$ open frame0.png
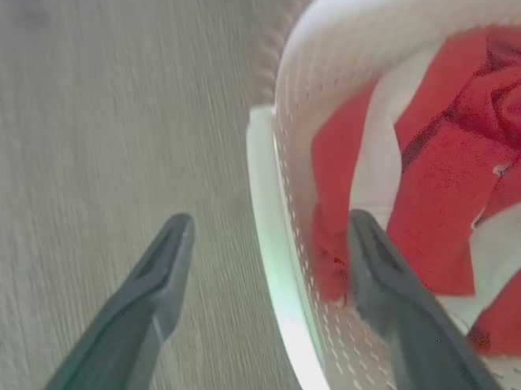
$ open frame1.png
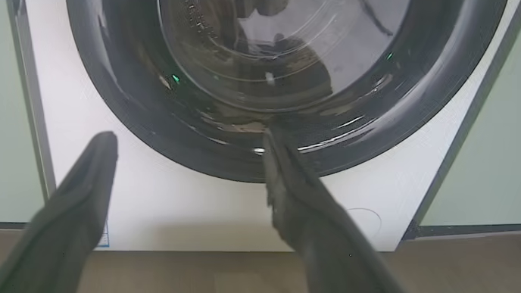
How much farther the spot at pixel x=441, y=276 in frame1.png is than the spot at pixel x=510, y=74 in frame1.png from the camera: 20 cm.
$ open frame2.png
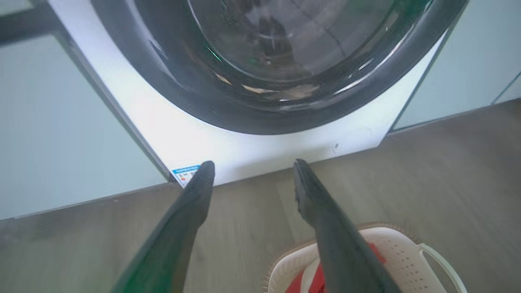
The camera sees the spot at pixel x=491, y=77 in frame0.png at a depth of 22 cm.
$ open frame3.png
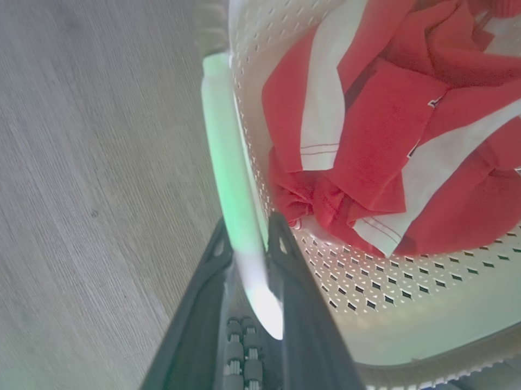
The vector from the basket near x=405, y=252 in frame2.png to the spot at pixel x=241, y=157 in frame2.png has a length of 38 cm.
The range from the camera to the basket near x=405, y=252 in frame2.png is 36 cm.
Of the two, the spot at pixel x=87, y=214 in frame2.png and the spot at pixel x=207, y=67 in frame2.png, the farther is the spot at pixel x=87, y=214 in frame2.png.
